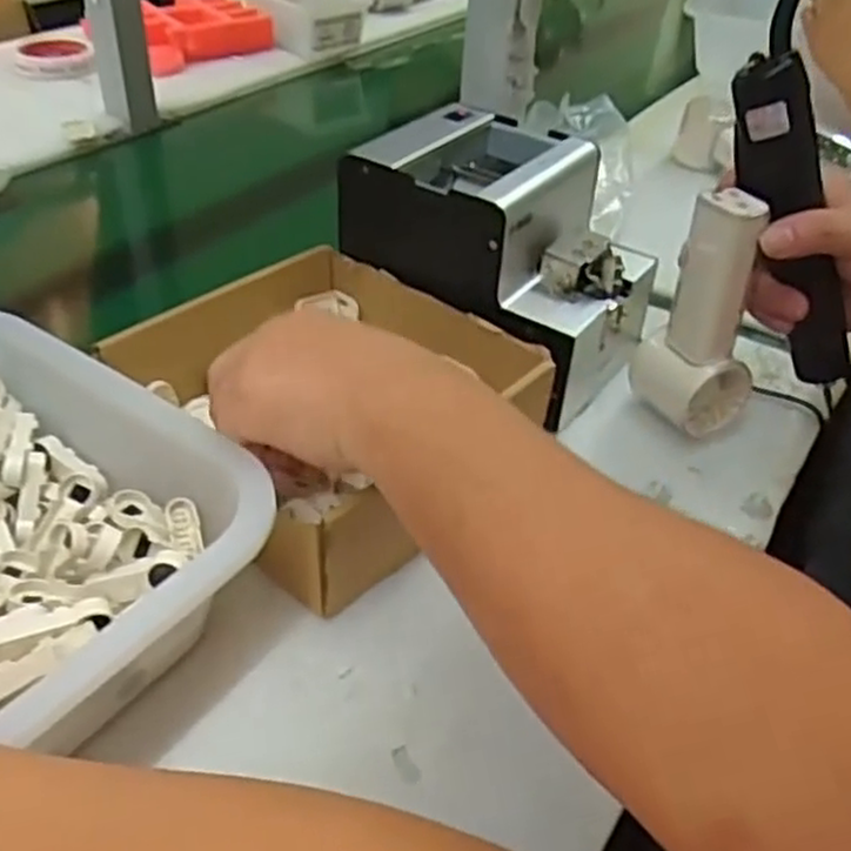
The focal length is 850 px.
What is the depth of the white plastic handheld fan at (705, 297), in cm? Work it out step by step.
Edge pixels: (762, 200), (671, 423)
True size ≈ 14.7 cm
Size in pixels = sqrt((762 - 671)^2 + (423 - 200)^2) = 241 px
Depth = focal length * true size / size in pixels = 850 * 14.7 / 241 = 51.8 cm
